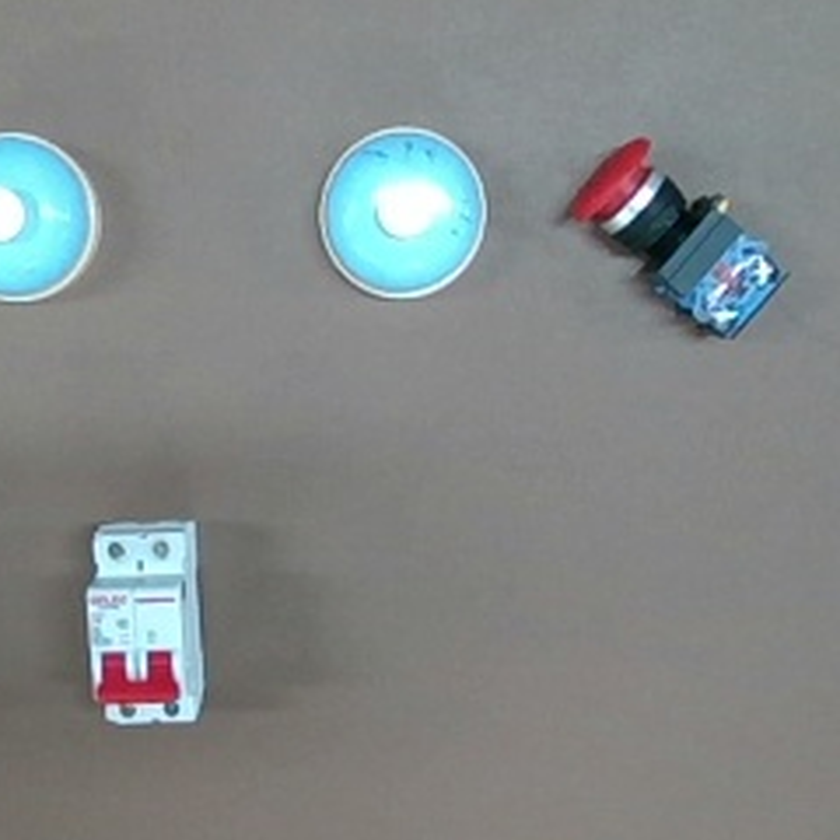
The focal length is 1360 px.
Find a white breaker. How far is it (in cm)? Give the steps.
Location: (141, 600)
Edge pixels: (145, 523), (145, 722)
Size in pixels = 722 - 523 = 199 px
Real size ~ 7.6 cm
Depth = focal length * real size / size in pixels = 1360 * 7.6 / 199 = 51.9 cm
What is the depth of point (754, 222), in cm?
52.4
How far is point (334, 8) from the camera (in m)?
0.514
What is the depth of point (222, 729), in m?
0.577
